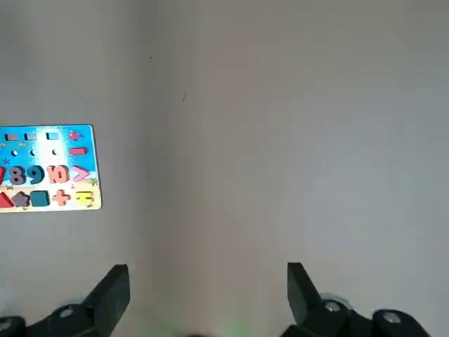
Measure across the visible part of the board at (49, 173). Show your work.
Real size ≈ 17.9 cm
Edge pixels: (48, 126), (51, 211)
Size in the image = √((51 − 48)² + (211 − 126)²) = 85 px
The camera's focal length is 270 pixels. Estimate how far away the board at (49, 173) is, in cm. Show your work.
Depth = focal length × real size / size in the image = 270 × 17.9 / 85 = 56.9 cm
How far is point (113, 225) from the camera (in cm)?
58.7
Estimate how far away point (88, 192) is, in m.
0.569
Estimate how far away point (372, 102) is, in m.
0.544
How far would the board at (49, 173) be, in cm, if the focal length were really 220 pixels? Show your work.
Depth = focal length × real size / size in the image = 220 × 17.9 / 85 = 46.3 cm
